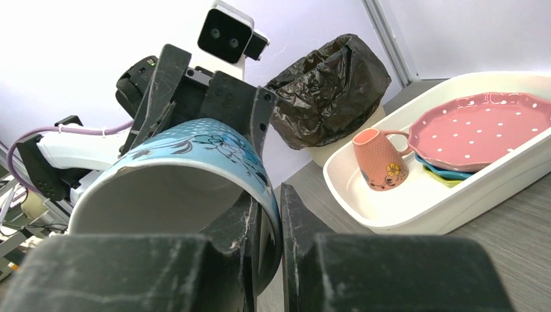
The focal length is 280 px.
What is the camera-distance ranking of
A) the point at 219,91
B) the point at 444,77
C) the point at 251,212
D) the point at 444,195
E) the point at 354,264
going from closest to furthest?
the point at 354,264 < the point at 251,212 < the point at 219,91 < the point at 444,195 < the point at 444,77

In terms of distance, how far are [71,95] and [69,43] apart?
0.119 meters

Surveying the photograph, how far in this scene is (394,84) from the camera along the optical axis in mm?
904

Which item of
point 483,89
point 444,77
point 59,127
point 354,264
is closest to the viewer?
point 354,264

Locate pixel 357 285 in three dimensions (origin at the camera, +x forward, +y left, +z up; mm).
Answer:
(30, -9, -14)

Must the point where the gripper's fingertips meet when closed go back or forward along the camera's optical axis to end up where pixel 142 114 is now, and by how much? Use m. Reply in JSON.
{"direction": "forward", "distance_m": 0.071}

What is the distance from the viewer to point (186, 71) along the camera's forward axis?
0.749ft

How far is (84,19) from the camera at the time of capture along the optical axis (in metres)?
0.646

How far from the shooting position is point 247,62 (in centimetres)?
78.3

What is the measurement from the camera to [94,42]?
0.662m

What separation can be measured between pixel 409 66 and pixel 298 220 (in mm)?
935

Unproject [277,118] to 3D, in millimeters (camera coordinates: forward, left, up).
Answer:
(634, -2, 86)

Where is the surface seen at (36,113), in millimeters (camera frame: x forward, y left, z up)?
(663, 575, 104)

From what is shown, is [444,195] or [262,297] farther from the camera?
[262,297]

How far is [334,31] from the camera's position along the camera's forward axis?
32.54 inches

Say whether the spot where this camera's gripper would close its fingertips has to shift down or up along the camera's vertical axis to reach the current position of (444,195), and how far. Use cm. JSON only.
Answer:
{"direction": "down", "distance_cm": 3.0}

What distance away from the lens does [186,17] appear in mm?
707

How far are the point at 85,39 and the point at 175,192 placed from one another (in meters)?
0.706

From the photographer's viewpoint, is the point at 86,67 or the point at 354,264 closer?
the point at 354,264

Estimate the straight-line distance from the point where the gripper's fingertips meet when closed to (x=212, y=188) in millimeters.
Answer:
39

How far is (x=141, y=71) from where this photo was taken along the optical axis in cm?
29.6

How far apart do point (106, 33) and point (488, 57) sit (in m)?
0.899

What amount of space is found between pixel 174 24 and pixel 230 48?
1.785 feet

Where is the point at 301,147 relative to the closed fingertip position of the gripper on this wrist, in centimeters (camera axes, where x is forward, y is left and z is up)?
(48.8, -5.8, 3.7)

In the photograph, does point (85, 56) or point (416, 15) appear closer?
point (85, 56)

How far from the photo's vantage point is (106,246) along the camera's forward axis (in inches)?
1.28

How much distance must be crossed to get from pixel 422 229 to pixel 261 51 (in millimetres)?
295
